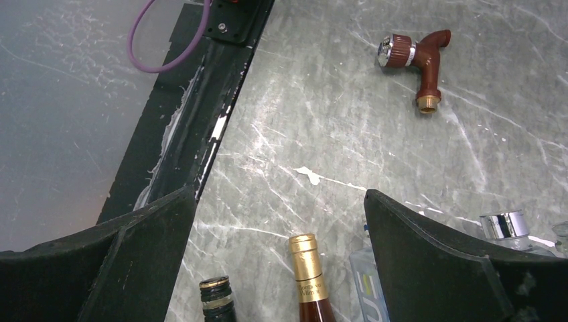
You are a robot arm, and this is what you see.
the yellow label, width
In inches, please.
0.7 inches.
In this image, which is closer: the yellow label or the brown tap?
The yellow label.
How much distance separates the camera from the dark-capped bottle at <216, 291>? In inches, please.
10.5 inches.
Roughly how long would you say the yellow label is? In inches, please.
1.1 inches.
